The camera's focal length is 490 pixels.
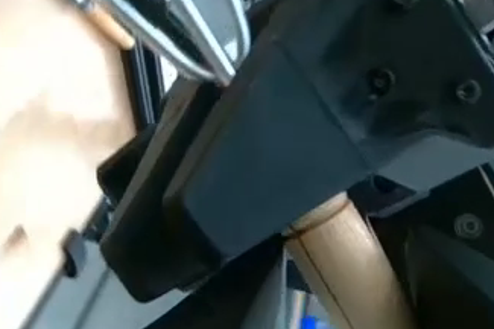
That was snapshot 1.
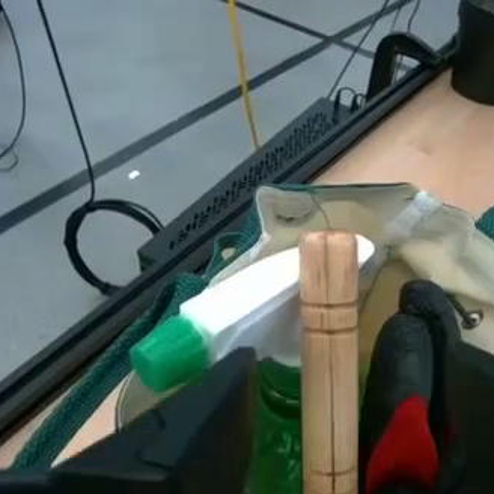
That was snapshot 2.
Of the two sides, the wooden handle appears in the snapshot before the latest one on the right.
